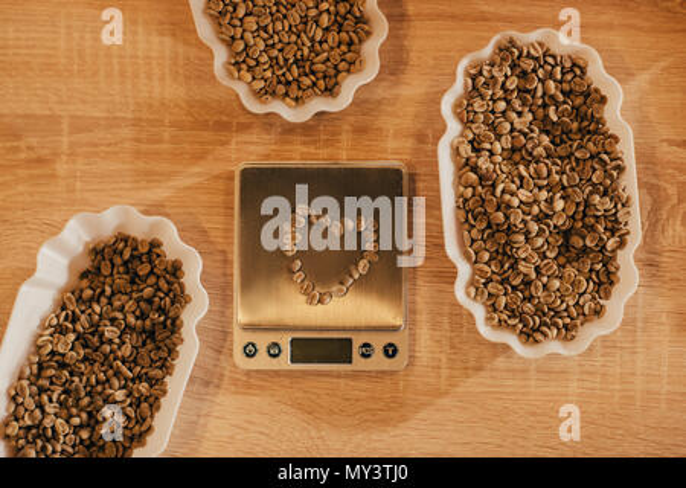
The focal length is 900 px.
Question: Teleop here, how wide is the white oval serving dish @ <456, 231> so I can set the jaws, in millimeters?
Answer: Around 115 mm.

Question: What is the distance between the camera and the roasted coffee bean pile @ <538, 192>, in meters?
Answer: Around 0.537 m.

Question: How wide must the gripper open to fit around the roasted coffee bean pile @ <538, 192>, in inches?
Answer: Around 3.9 in.

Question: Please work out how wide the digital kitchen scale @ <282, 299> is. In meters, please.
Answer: Around 0.105 m.

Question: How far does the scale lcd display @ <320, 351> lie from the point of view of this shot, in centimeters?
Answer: Around 56.1 cm.

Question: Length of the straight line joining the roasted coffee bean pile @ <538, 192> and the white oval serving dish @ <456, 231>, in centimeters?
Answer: Around 5.4 cm.

